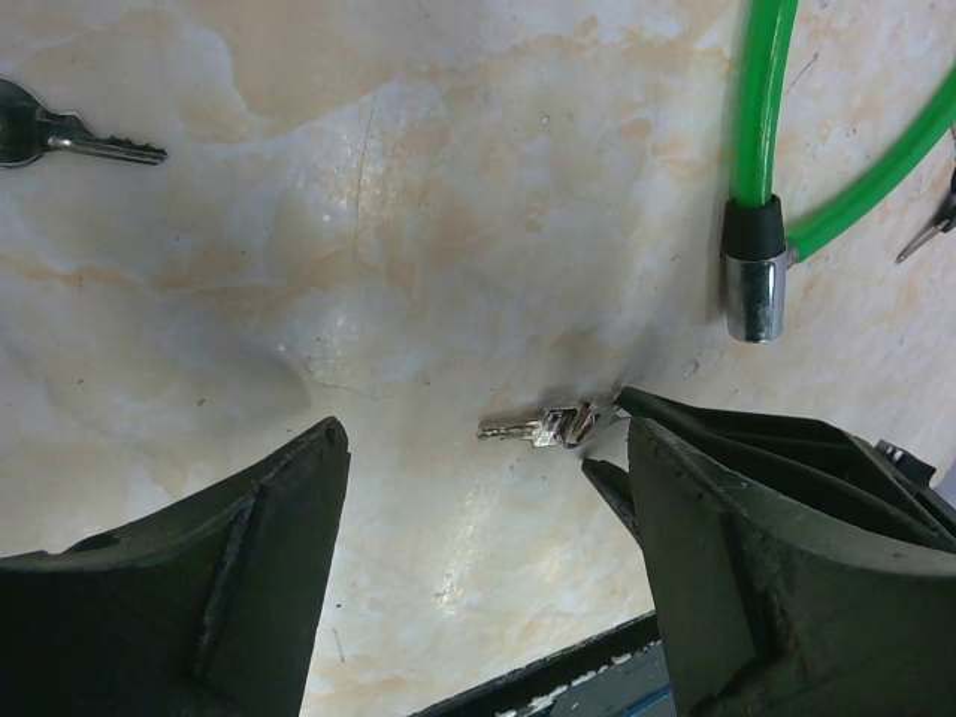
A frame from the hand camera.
Measured along the approach axis, the fingertips are short of the small key near (x=35, y=130) by 1.3 cm.
The off-center distance of the small key near (x=35, y=130) from the gripper centerline is 7.9 cm to the left.
